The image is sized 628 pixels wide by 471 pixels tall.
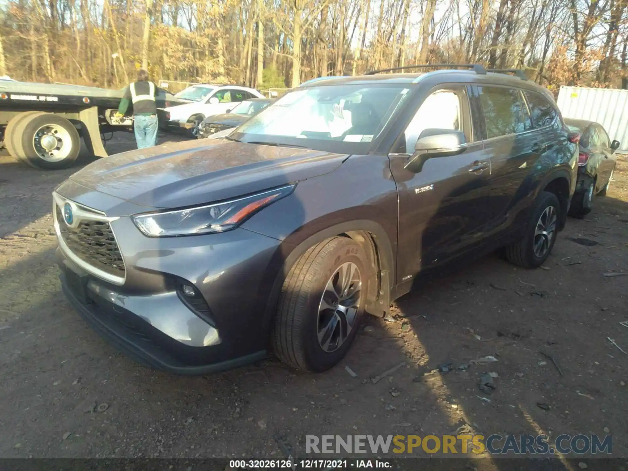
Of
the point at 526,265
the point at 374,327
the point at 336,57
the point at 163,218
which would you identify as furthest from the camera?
the point at 336,57

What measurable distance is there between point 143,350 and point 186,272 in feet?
1.64

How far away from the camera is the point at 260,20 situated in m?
27.4

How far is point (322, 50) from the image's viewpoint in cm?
3259

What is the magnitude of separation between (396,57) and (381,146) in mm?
29788

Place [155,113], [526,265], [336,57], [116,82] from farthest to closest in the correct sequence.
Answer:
[336,57], [116,82], [155,113], [526,265]

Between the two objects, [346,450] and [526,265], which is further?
[526,265]

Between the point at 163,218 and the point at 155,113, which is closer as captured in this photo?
the point at 163,218

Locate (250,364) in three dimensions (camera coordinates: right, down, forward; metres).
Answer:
(-0.34, 0.69, 2.39)

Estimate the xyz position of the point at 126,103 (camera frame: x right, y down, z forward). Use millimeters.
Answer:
(-3526, -2483, 8438)

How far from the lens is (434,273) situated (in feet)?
11.3

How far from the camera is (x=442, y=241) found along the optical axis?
11.1 ft

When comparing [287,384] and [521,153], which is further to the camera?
[521,153]

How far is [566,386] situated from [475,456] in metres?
0.98

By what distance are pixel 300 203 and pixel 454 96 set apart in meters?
1.86

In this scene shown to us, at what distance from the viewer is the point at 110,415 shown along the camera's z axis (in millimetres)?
2434

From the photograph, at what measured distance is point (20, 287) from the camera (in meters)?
3.76

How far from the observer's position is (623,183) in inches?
404

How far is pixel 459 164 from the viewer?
3.39 metres

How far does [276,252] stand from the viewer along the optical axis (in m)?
2.29

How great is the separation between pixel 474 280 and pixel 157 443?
130 inches

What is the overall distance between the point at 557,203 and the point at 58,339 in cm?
477

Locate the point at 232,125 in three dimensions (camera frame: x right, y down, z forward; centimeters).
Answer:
(-173, -234, 957)
